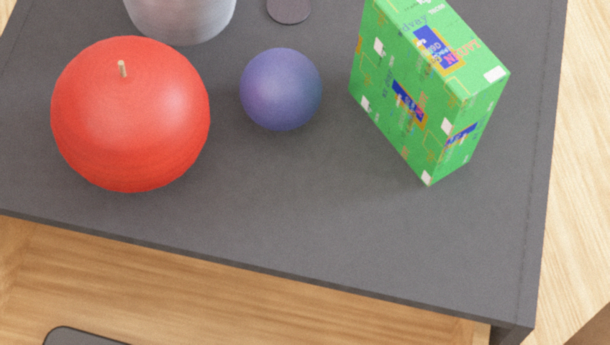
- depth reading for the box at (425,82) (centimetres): 42
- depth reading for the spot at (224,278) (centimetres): 56
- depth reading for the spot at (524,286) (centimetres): 46
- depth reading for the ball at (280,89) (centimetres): 46
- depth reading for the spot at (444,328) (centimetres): 55
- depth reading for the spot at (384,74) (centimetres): 46
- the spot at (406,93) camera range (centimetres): 45
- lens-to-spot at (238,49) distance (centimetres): 51
